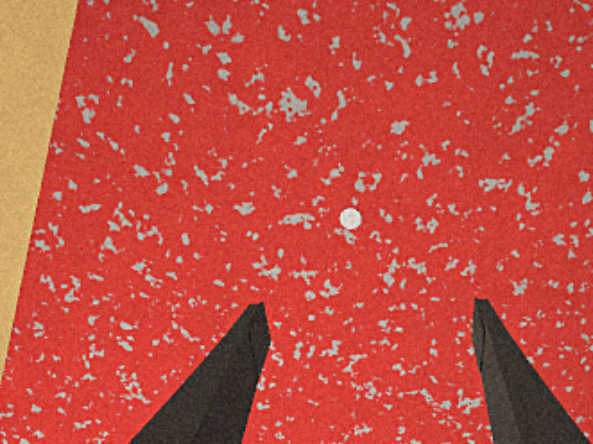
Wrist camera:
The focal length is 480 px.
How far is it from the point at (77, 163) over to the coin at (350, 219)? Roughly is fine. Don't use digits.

Two hundred twenty-nine millimetres

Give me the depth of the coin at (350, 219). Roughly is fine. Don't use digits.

Four hundred twelve millimetres

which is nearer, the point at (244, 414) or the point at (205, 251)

The point at (244, 414)

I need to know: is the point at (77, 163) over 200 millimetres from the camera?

Yep

